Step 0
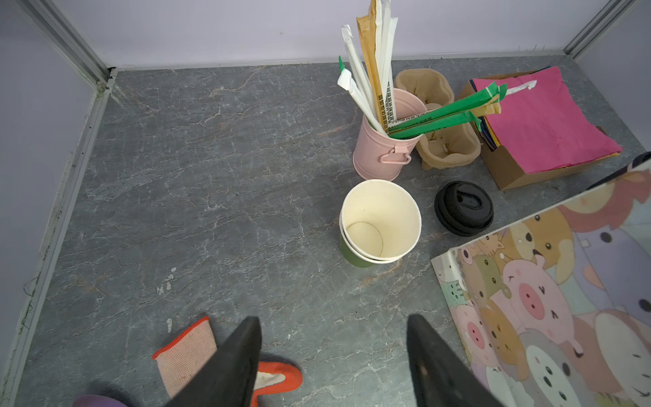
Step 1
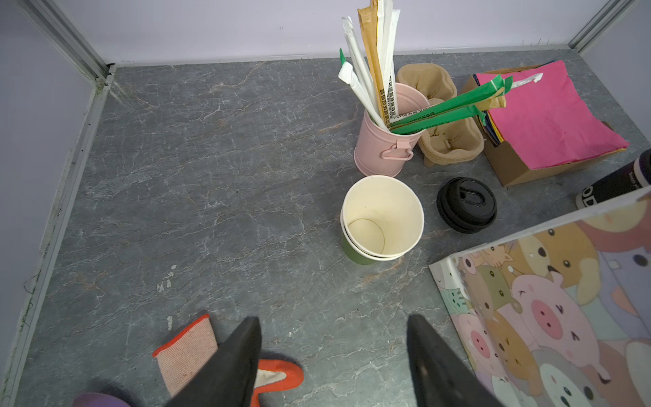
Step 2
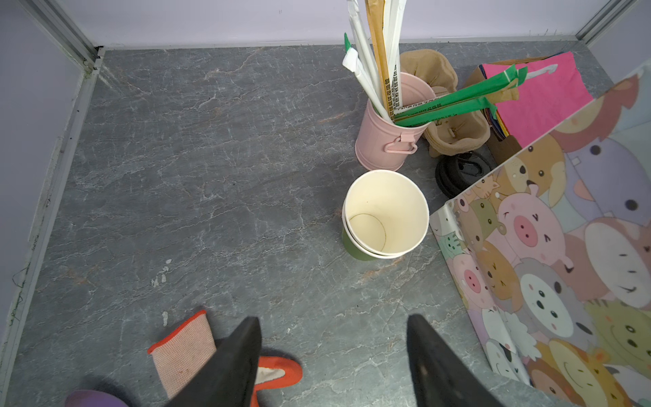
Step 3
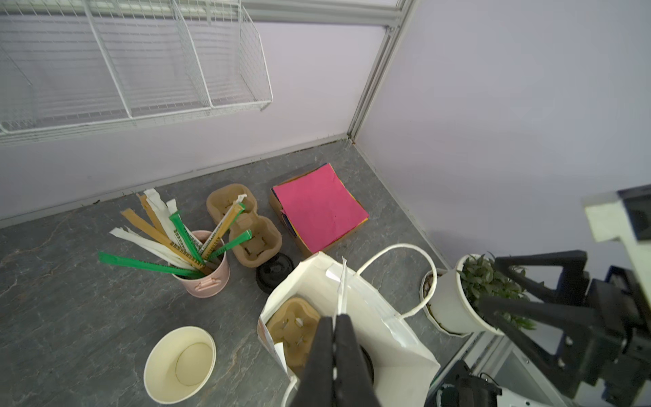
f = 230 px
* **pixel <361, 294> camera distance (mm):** 328
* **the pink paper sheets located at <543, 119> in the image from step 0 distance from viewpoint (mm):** 435
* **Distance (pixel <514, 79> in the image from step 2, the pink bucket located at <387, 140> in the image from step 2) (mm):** 144
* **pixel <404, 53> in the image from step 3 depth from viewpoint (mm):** 655
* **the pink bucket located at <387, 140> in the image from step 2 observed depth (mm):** 320
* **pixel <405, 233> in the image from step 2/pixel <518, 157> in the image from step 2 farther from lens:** pixel <405, 233> in the image from step 2
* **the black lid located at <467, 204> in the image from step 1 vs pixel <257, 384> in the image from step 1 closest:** pixel <257, 384> in the image from step 1
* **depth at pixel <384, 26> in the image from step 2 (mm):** 256
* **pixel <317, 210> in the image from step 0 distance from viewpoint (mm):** 384
